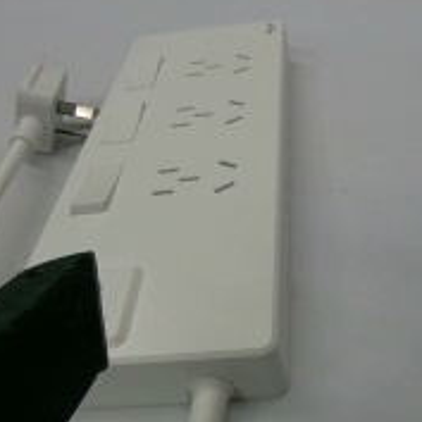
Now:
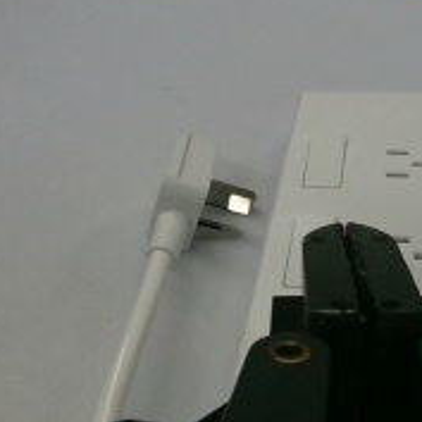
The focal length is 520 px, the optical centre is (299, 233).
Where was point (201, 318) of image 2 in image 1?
[58, 190]
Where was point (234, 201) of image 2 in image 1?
[80, 109]
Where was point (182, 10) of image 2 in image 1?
[59, 1]
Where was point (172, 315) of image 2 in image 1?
[36, 192]
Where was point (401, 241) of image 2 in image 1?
[188, 110]
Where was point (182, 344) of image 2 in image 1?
[42, 206]
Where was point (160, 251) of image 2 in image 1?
[19, 139]
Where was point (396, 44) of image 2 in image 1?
[230, 5]
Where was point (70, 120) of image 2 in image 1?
out of view
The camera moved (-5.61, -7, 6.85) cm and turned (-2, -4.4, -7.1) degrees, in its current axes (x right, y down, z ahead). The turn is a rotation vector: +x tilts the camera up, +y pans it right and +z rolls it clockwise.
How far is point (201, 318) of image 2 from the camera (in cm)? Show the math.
Same point in image 1: (58, 190)
Lens distortion: small
Corrected for the turn = (58, 190) rotated by (2, 4.4, 7.1) degrees = (112, 147)
Parallax in y = 147 - 318 = -171 px
Pixels from centre = 147 - 233 = -86 px
Depth = (focal length * move down - pixels from centre * move ahead) / parallax = (520 * (-7) - (-86) * 6.85) / (-171) = (-3640 - (-589.1)) / (-171) = -3050.9 / (-171) = 17.8 cm
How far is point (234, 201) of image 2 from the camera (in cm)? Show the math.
Same point in image 1: (80, 109)
Lens distortion: small
Corrected for the turn = (80, 109) rotated by (2, 4.4, 7.1) degrees = (141, 70)
Parallax in y = 70 - 201 = -131 px
Pixels from centre = 70 - 233 = -163 px
Depth = (focal length * move down - pixels from centre * move ahead) / parallax = (520 * (-7) - (-163) * 6.85) / (-131) = (-3640 - (-1116.55)) / (-131) = -2523.45 / (-131) = 19.3 cm
